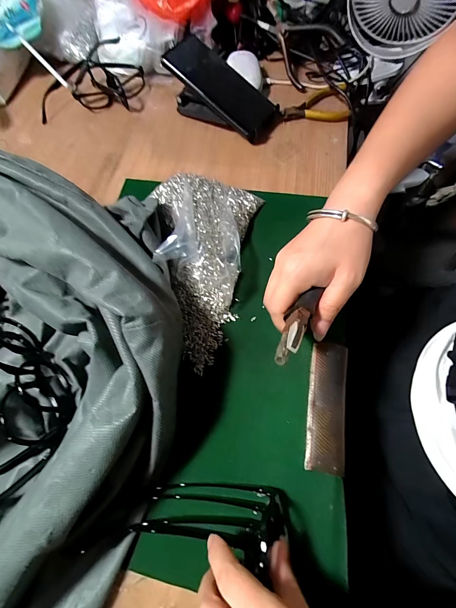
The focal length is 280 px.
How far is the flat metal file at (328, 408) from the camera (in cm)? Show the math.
Endpoints: (330, 342), (324, 473)
Actual size ≈ 12.7 cm
Size in the image = √((330 - 324)² + (473 - 342)²) = 131 px
Depth = focal length × actual size / size in the image = 280 × 12.7 / 131 = 27.1 cm
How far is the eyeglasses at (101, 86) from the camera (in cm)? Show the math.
Endpoints: (42, 99), (145, 81)
Actual size ≈ 17.0 cm
Size in the image = √((145 - 42)² + (99 - 81)²) = 105 px
Depth = focal length × actual size / size in the image = 280 × 17.0 / 105 = 45.3 cm
